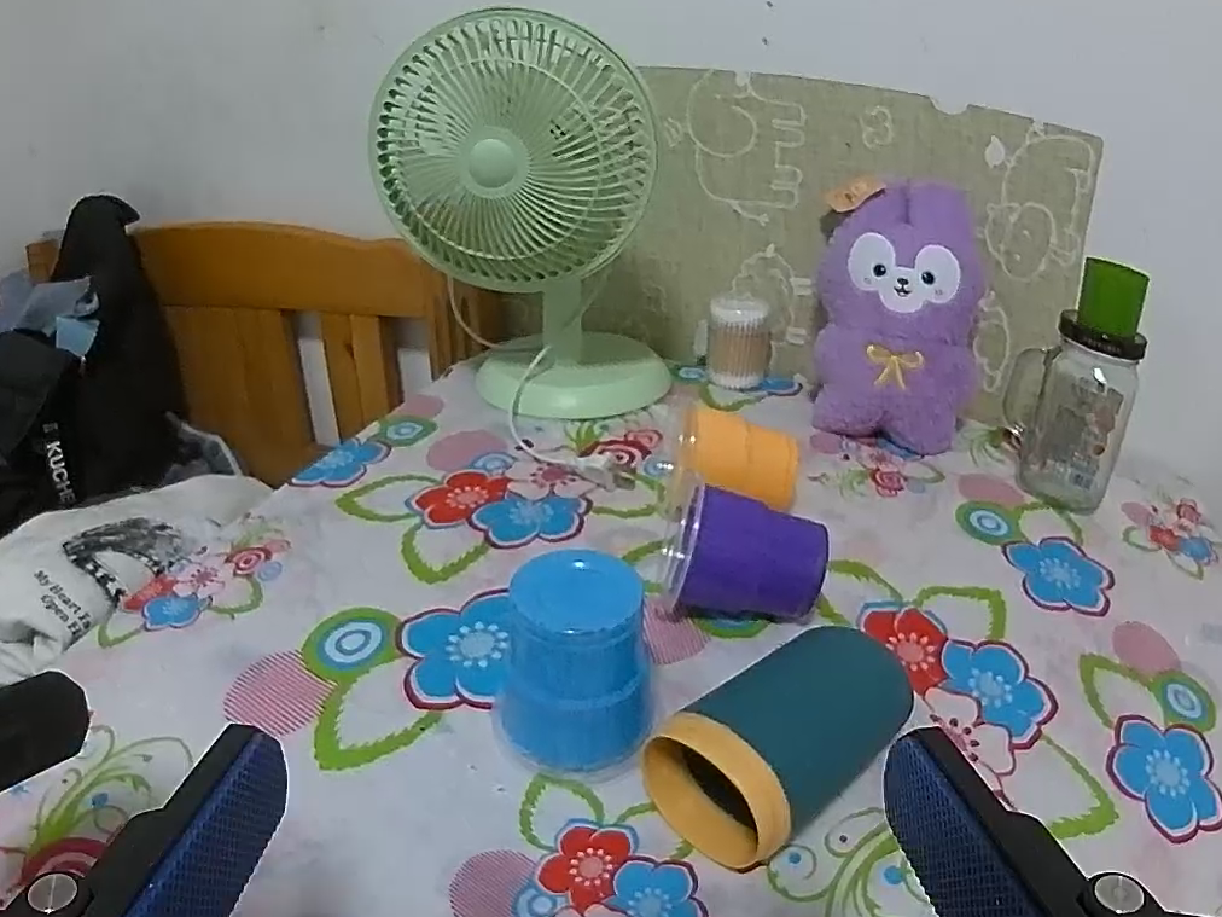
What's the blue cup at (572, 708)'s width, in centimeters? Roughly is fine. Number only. 5
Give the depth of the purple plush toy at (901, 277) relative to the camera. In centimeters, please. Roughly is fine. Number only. 52
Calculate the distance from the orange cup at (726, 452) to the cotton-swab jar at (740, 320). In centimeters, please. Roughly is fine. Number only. 24
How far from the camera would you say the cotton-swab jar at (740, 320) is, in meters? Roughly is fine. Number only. 0.62
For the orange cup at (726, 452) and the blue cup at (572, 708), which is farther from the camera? orange cup
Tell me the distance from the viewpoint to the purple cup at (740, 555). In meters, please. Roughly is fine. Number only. 0.35
